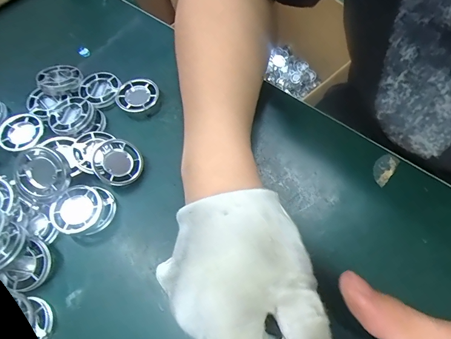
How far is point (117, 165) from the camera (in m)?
0.277
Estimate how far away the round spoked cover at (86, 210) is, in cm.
26.6
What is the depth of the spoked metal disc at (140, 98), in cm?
31.7
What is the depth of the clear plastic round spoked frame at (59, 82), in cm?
32.3
